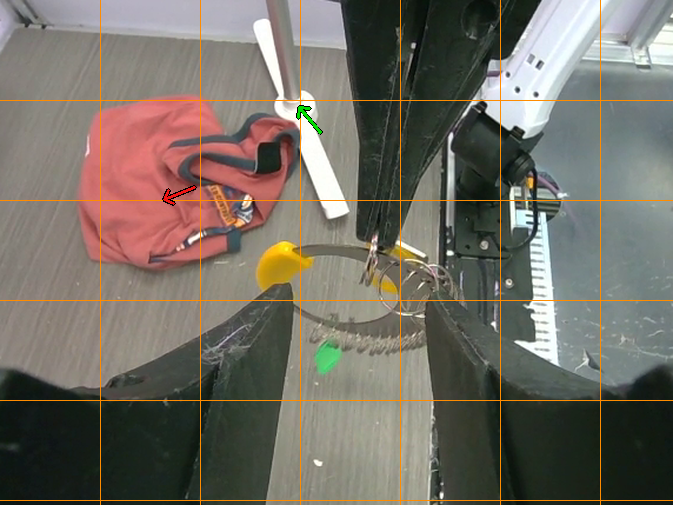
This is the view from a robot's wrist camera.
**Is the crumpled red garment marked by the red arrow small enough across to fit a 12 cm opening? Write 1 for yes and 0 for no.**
0

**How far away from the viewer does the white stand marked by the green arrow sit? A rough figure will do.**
63 cm

